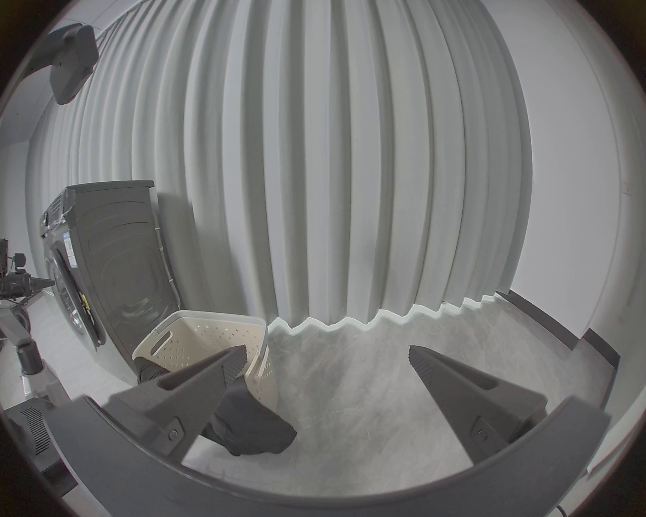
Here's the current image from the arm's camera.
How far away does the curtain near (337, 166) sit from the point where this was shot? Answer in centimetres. 70.1
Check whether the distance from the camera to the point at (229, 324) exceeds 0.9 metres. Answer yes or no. no
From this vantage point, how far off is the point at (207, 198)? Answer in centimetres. 71.7
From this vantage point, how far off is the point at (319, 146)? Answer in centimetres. 67.9
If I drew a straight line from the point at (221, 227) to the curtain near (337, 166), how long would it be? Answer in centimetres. 61.6
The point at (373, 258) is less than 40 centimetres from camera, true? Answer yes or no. no
